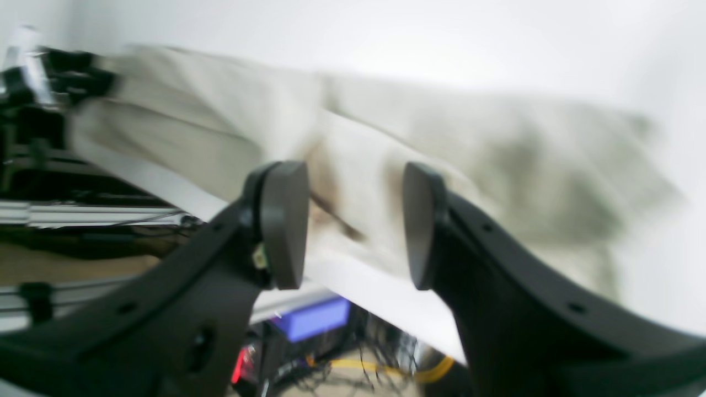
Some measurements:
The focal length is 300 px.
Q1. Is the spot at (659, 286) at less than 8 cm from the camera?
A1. no

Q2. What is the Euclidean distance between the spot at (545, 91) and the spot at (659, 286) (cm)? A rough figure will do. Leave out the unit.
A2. 12

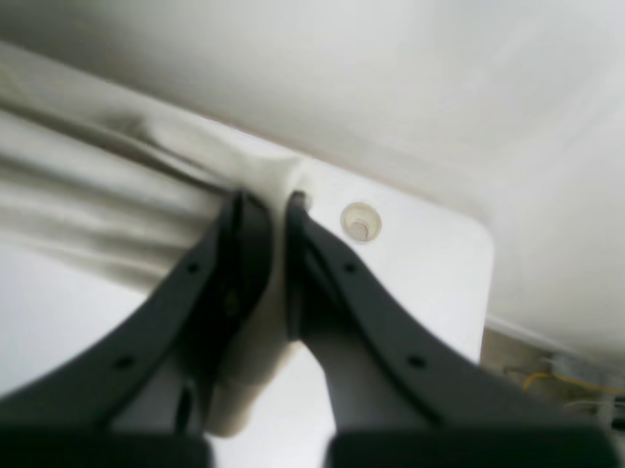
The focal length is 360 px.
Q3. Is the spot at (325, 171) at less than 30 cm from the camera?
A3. no

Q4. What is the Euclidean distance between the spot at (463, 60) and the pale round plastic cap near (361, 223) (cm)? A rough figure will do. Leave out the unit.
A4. 26

